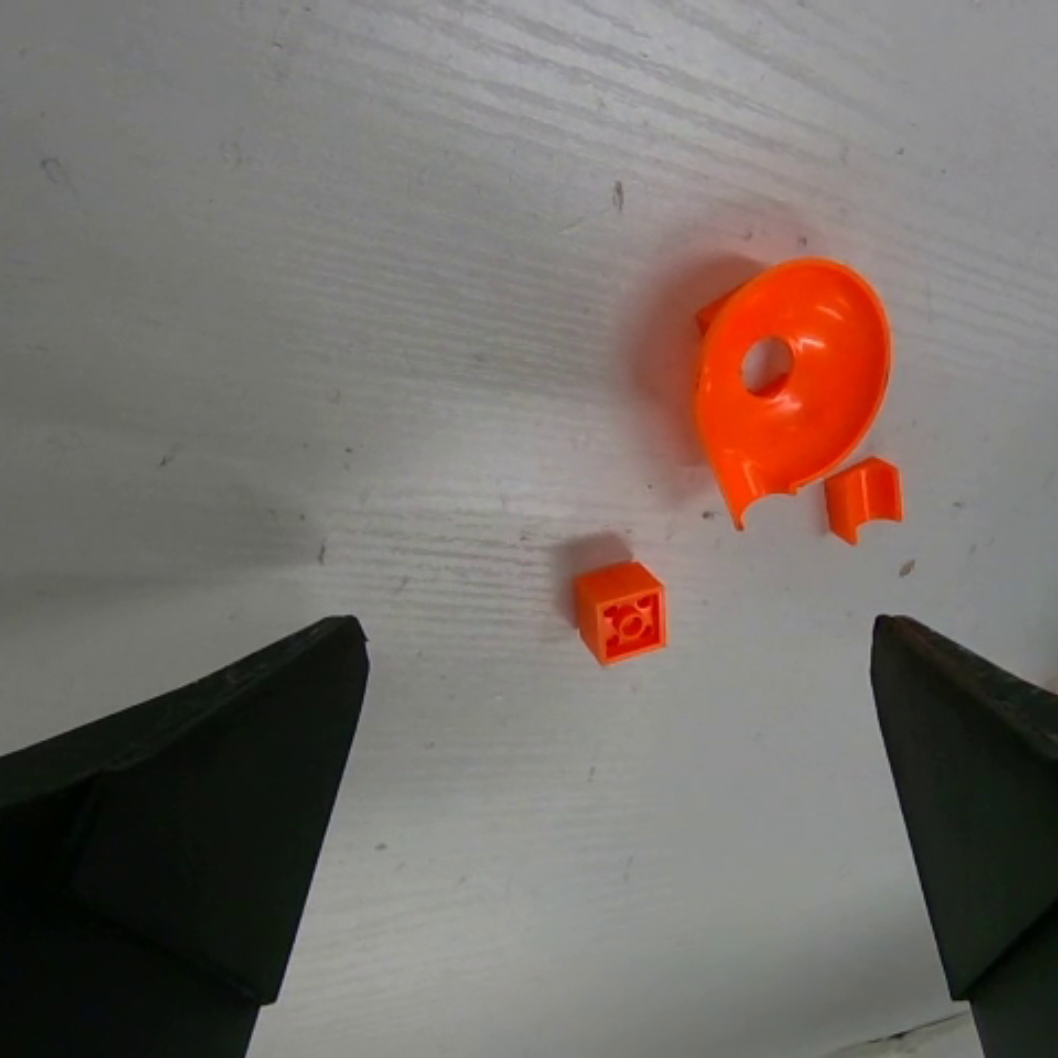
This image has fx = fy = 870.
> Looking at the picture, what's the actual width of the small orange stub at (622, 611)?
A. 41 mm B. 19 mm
B
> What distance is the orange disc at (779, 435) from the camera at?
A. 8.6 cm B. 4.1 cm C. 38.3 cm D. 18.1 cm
D
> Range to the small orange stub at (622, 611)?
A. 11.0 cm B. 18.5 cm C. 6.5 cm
B
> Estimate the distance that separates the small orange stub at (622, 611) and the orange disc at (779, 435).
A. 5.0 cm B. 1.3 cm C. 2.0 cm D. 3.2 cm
A
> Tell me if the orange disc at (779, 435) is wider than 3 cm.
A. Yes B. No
A
